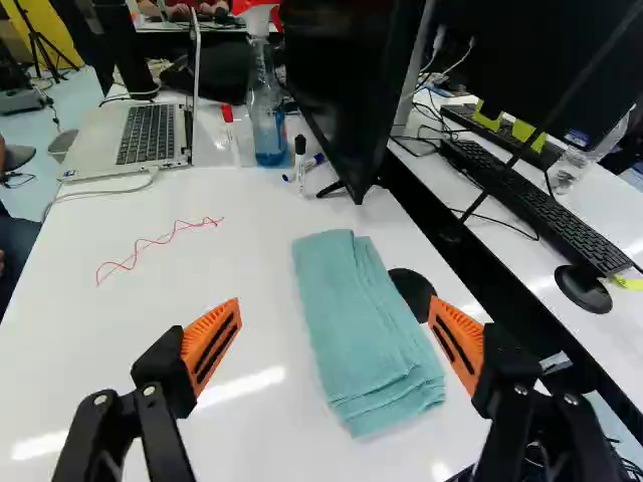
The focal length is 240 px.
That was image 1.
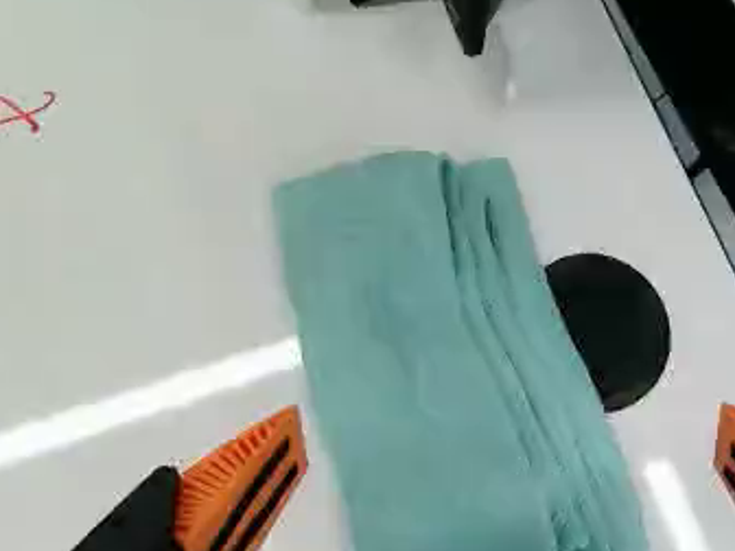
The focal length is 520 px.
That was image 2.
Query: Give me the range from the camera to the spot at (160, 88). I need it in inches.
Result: 13.3
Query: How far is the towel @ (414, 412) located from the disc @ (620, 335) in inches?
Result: 4.8
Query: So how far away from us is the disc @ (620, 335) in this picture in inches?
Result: 10.6
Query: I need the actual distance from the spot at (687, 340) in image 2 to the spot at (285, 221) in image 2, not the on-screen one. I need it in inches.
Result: 9.1
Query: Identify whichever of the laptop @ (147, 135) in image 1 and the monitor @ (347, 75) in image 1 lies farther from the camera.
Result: laptop
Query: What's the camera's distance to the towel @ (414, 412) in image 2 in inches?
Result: 10.0
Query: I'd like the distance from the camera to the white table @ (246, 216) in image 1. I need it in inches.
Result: 16.6
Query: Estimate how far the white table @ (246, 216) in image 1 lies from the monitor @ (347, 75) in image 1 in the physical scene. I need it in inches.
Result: 10.6
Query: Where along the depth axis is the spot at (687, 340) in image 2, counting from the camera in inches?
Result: 10.4
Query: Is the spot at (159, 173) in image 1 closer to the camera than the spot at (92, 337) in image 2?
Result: no
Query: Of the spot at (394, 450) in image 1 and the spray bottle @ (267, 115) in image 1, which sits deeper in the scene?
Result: spray bottle @ (267, 115) in image 1
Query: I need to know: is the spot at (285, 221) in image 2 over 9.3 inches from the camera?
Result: yes
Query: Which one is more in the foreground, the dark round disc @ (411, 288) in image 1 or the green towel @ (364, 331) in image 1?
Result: green towel
